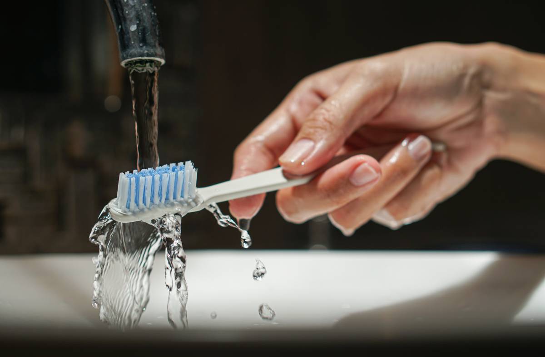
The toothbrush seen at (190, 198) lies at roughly 0.34 meters from the camera.
